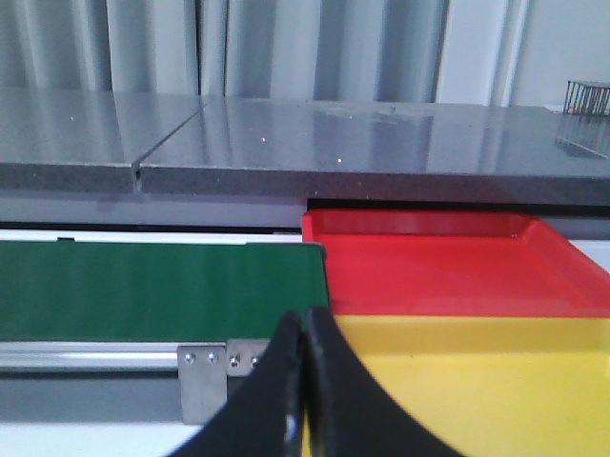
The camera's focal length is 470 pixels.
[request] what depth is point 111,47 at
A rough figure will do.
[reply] 45 in.
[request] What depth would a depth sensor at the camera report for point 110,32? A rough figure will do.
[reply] 45 in.
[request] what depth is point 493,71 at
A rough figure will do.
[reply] 46 in.
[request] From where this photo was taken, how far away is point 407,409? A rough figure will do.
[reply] 14 in.
